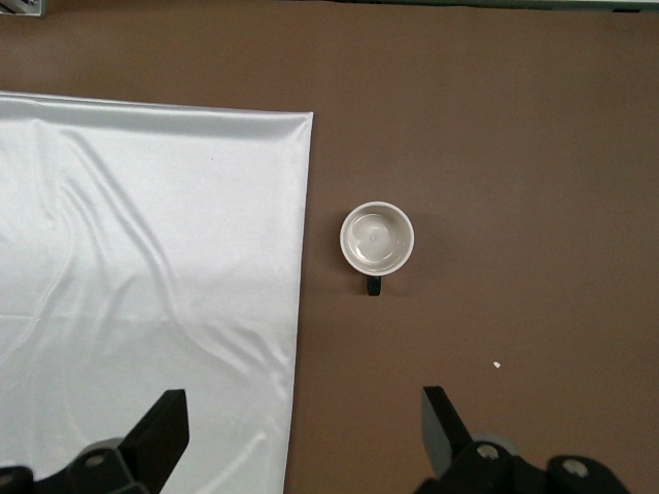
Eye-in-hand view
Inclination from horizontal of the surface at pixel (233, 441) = 1°
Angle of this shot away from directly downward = 4°
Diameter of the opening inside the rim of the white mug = 0.088 m
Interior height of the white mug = 0.079 m
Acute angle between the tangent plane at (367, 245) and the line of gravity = 89°
